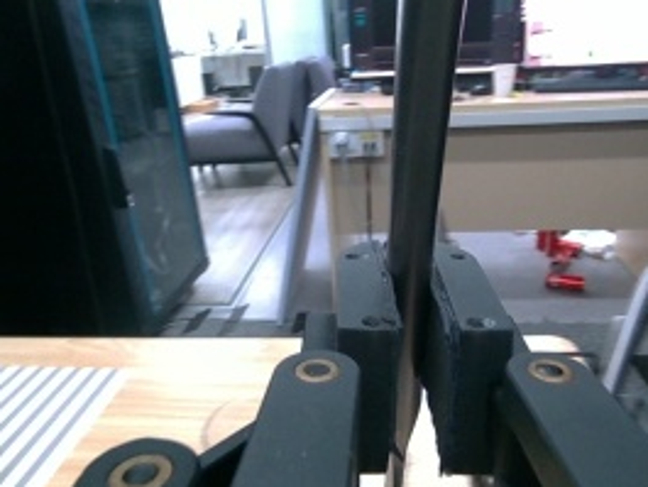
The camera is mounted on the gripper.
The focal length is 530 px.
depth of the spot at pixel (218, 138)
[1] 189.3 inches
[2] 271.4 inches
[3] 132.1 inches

3

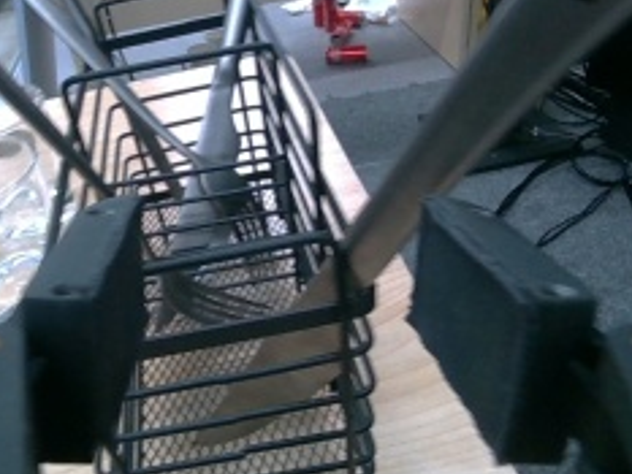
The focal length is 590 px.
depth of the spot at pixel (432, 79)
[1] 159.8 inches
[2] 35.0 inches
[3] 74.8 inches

3

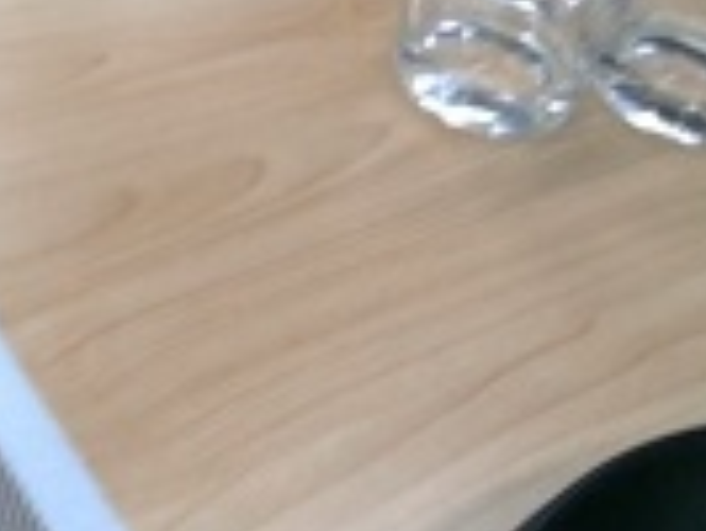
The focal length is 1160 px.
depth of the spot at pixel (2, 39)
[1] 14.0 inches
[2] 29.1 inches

1

